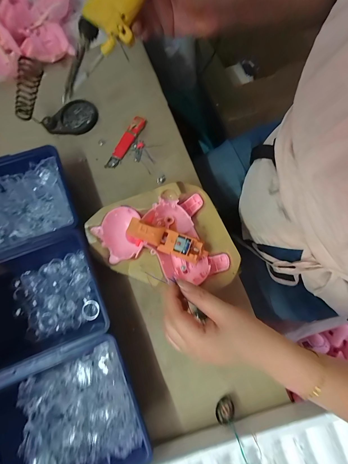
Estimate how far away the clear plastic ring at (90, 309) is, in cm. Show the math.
Edges: (90, 299), (90, 321)
Actual span across the line of sight ≈ 3.2 cm
Span in the image = 321 - 299 = 22 px
Focal length ≈ 220 px
Distance = focal length × actual span / span in the image = 220 × 3.2 / 22 = 32.0 cm
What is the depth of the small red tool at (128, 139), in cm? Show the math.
Edges: (142, 117), (108, 168)
Actual span across the line of sight ≈ 10.6 cm
Span in the image = √((142 - 108)² + (168 - 117)²) = 61 px
Distance = focal length × actual span / span in the image = 220 × 10.6 / 61 = 38.2 cm
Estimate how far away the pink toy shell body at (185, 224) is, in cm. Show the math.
Edges: (162, 193), (204, 282)
Actual span across the line of sight ≈ 13.4 cm
Span in the image = √((204 - 162)² + (282 - 193)²) = 98 px
Distance = focal length × actual span / span in the image = 220 × 13.4 / 98 = 30.1 cm
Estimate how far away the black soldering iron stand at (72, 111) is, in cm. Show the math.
Edges: (18, 60), (97, 122)
Actual span across the line of sight ≈ 16.2 cm
Span in the image = √((97 - 18)² + (122 - 60)²) = 100 px
Distance = focal length × actual span / span in the image = 220 × 16.2 / 100 = 35.6 cm
